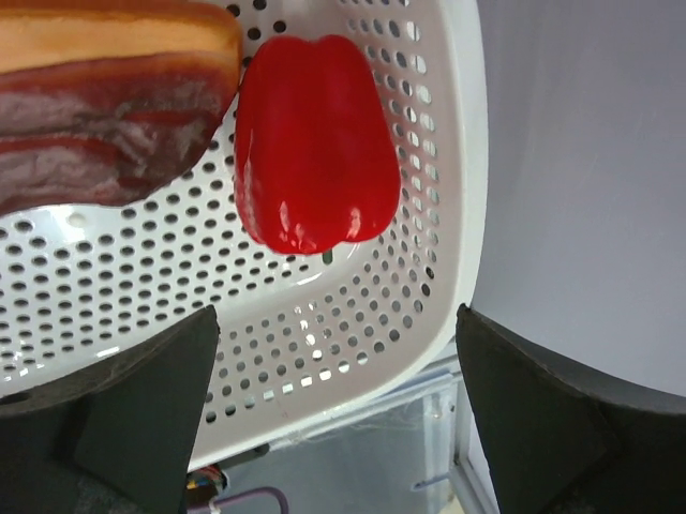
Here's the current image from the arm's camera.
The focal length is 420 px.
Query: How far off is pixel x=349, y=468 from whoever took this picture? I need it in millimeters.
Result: 471 millimeters
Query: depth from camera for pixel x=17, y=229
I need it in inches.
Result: 8.1 inches
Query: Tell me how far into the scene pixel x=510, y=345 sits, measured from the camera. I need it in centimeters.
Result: 10.5 centimeters
